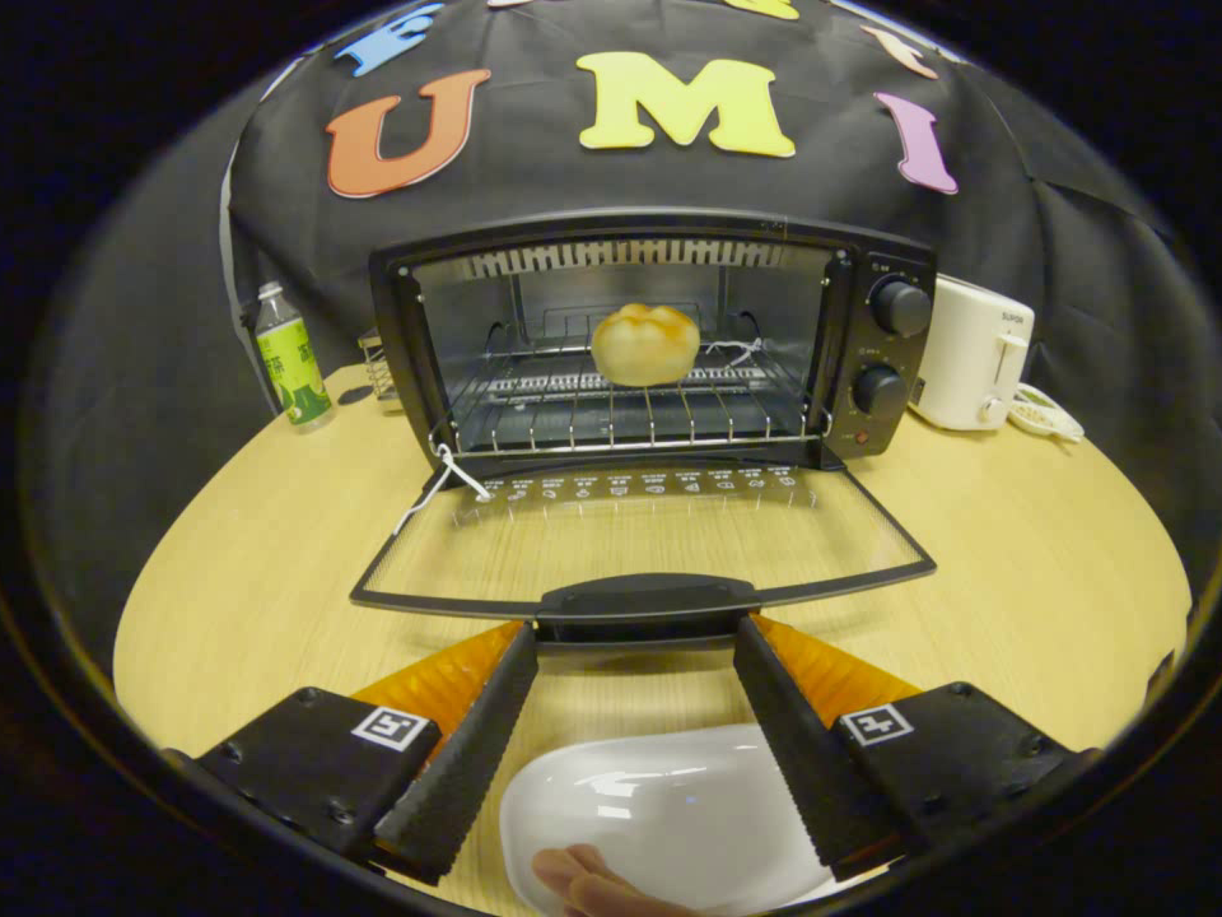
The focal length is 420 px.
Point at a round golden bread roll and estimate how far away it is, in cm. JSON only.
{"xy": [644, 339], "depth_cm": 22.5}
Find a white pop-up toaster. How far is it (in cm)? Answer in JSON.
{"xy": [973, 361], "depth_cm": 27.0}
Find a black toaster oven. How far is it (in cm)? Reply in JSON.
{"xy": [803, 294], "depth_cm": 22.8}
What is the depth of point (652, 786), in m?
0.117
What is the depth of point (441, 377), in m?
0.232
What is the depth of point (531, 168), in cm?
44.2
